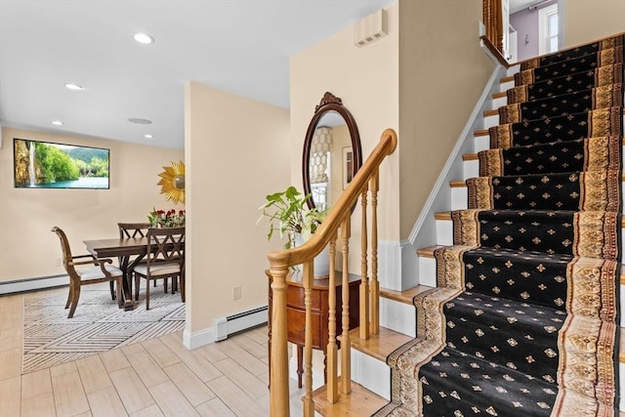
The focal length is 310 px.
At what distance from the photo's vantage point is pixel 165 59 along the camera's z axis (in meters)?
2.37

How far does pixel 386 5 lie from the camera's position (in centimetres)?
173

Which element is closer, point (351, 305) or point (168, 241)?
point (351, 305)

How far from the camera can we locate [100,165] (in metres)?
5.22

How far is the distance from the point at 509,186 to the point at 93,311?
4527 mm

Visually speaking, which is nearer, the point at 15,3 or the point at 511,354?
the point at 511,354

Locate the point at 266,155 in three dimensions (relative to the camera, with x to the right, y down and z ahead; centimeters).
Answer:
(-51, -57, 337)

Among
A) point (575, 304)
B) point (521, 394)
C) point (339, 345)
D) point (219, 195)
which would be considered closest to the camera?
point (521, 394)

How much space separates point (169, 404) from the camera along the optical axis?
2.00m

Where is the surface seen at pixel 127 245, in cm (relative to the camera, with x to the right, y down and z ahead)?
(-234, 47, 391)

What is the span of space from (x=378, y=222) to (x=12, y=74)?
3.26 meters

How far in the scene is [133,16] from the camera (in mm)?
1837

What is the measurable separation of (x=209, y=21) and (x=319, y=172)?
1.17m

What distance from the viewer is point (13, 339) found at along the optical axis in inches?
118

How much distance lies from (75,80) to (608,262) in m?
3.90

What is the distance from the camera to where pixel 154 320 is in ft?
11.3

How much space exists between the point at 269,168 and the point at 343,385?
8.02 feet

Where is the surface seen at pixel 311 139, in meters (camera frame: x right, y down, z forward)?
(-0.01, -0.49, 2.20)

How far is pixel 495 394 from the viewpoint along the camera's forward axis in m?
1.08

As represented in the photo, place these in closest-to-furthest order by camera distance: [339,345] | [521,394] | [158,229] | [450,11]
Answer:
[521,394], [339,345], [450,11], [158,229]

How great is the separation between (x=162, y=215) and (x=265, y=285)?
207 centimetres

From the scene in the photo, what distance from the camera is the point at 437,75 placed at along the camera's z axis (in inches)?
79.0

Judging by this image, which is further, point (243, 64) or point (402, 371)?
point (243, 64)
